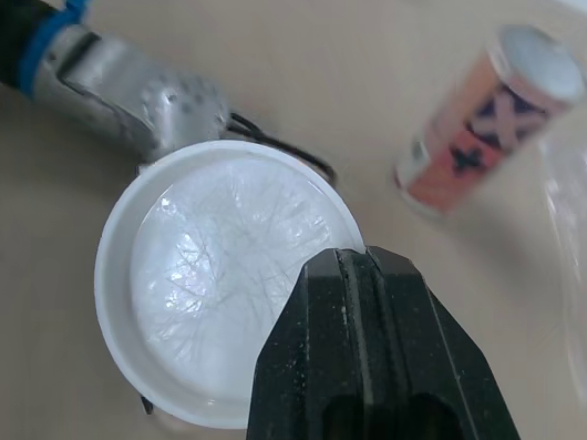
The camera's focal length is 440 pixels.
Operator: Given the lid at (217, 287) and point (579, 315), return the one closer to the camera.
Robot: The lid at (217, 287)
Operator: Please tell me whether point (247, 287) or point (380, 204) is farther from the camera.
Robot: Point (380, 204)
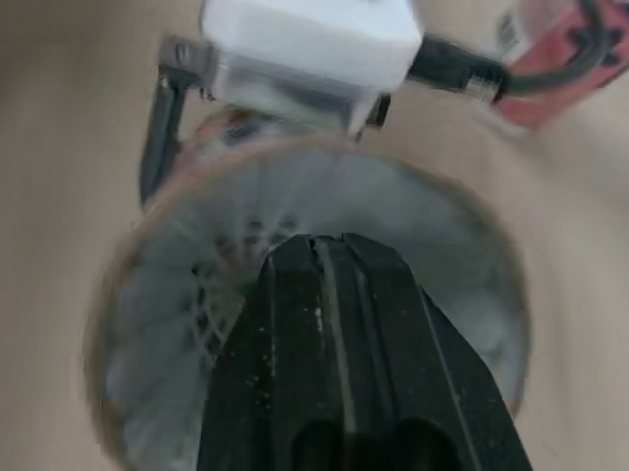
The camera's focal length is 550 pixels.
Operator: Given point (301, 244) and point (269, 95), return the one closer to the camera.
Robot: Point (301, 244)
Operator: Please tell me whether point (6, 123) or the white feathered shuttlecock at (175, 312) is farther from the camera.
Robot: Point (6, 123)
